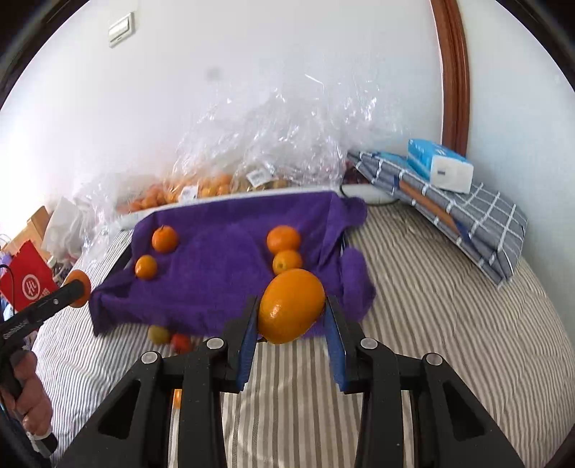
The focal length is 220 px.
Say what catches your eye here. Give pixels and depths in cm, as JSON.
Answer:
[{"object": "tissue pack", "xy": [440, 169], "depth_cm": 28.5}, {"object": "yellowish fruit", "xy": [159, 334], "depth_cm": 18.7}, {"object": "small red fruit", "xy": [180, 342], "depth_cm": 17.8}]

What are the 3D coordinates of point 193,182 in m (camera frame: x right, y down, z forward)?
(-0.211, -0.135, 0.431)

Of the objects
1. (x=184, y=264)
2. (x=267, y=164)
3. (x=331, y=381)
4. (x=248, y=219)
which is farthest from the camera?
(x=267, y=164)

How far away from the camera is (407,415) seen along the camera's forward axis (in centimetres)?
11.4

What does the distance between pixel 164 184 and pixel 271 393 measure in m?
0.499

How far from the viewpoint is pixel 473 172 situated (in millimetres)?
389

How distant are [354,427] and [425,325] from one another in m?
0.117

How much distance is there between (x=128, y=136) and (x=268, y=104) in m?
0.376

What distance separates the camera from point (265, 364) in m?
0.175

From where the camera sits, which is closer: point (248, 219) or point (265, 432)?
point (265, 432)

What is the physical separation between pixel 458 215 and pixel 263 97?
42.1cm

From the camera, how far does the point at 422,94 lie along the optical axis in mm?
373

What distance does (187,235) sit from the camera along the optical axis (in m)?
0.334

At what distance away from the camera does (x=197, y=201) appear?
1.173 feet

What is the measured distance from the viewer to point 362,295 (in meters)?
0.185

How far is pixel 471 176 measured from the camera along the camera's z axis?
0.884ft

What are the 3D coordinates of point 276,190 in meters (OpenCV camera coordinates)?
(-0.024, -0.088, 0.349)
